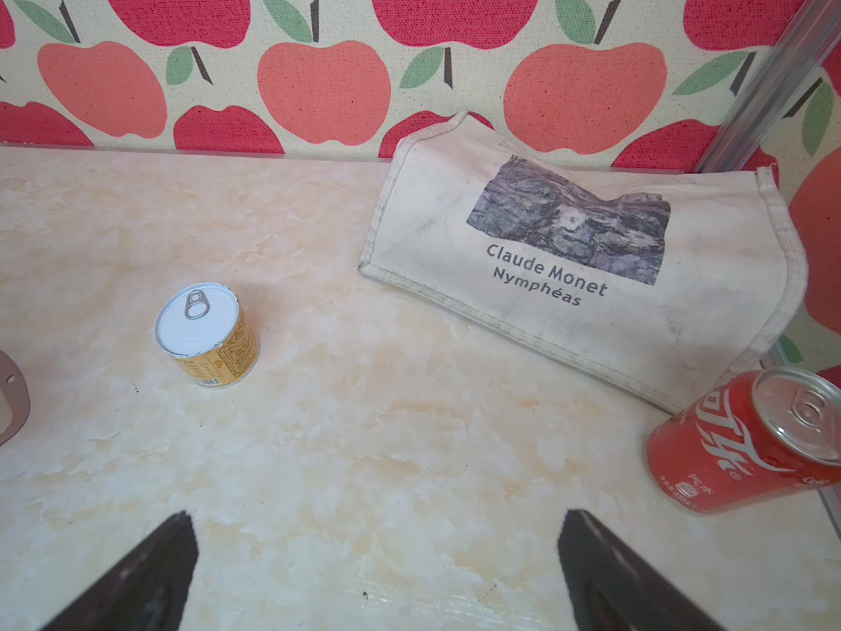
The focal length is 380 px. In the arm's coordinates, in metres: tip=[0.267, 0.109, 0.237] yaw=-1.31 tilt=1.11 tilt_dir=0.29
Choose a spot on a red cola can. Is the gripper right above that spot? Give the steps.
Red cola can: at (772, 437)
Going straight down, the gripper lands at: (394, 588)
Error right in the image ≈ 0.216 m
Error up in the image ≈ 0.057 m
Image right, in the arm's axes = (cos(yaw), sin(yaw)) = (cos(-1.31), sin(-1.31)) = (0.258, -0.966)
Image up, in the arm's axes = (-sin(yaw), cos(yaw)) = (0.966, 0.258)
Move = error right · image right + error up · image up = 0.216 · (0.258, -0.966) + 0.057 · (0.966, 0.258) = (0.111, -0.194) m
Target = tip + move = (0.267, 0.109) + (0.111, -0.194) = (0.378, -0.085) m
Distance to move = √(0.111² + (-0.194)²) = 0.224 m
Lined up (within 0.02 m)? 0.224 ≥ 0.02, so no
